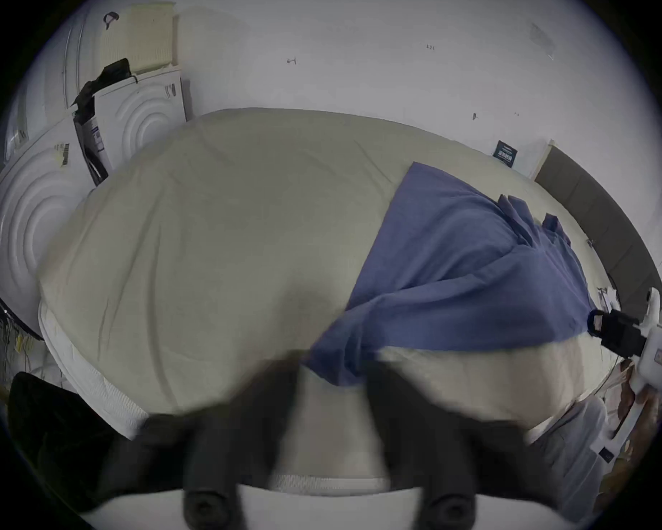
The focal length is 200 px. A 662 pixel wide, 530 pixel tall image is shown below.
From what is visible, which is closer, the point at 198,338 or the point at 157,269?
the point at 198,338

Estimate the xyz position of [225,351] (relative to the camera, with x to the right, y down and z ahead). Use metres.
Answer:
(-0.087, 0.071, 0.144)

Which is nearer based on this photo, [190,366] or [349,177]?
[190,366]

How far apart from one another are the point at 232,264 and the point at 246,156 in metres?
0.284

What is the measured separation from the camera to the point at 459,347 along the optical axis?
153mm

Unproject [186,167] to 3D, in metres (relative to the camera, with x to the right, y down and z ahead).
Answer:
(-0.299, -0.202, 0.324)

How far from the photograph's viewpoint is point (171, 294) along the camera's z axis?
0.168 metres

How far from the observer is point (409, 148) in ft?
1.605

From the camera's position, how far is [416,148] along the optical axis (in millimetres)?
506

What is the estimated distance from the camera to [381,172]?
1.137 feet

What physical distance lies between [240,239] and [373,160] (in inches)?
12.30

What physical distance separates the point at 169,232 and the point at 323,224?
0.681ft

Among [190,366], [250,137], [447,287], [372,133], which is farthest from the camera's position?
[372,133]

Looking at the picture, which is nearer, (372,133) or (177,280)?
(177,280)

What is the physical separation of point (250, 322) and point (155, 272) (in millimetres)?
141

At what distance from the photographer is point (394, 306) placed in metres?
0.163

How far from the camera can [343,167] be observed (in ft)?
1.123

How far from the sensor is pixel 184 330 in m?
0.149

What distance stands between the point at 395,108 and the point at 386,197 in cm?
87.9

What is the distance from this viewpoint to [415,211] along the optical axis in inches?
10.64

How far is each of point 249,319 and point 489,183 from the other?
0.658 m

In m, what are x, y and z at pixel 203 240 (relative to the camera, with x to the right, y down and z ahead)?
(-0.151, -0.029, 0.210)

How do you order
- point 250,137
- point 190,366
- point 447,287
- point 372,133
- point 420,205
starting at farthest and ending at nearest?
1. point 372,133
2. point 250,137
3. point 420,205
4. point 447,287
5. point 190,366
